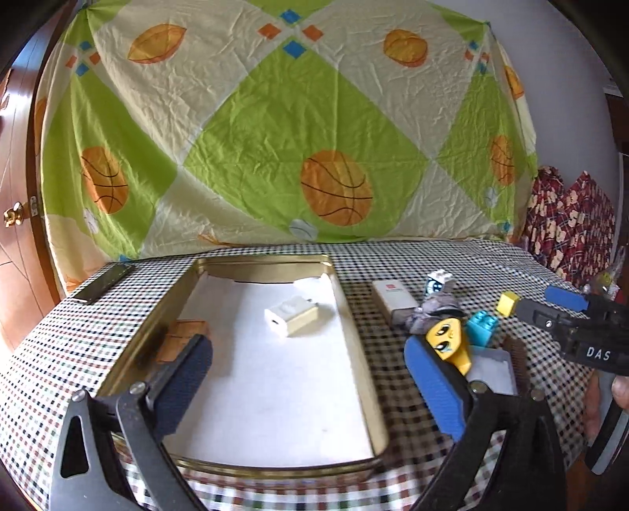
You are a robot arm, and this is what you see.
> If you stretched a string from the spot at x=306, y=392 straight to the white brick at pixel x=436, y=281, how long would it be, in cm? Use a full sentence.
From the spot at x=306, y=392 to the white brick at pixel x=436, y=281 it is 23.5 centimetres.
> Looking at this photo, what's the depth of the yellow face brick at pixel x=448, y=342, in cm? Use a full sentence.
In camera coordinates, the yellow face brick at pixel x=448, y=342 has a depth of 18.0 centimetres.
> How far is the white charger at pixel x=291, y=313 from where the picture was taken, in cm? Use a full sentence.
Along the camera's viewing axis, the white charger at pixel x=291, y=313 is 25.5 centimetres out.
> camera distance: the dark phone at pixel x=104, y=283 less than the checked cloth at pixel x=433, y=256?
yep
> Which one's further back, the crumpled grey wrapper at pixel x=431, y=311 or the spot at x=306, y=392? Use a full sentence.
Depth comparison of the crumpled grey wrapper at pixel x=431, y=311 and the spot at x=306, y=392: the farther is the crumpled grey wrapper at pixel x=431, y=311.
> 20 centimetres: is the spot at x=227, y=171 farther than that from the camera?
yep
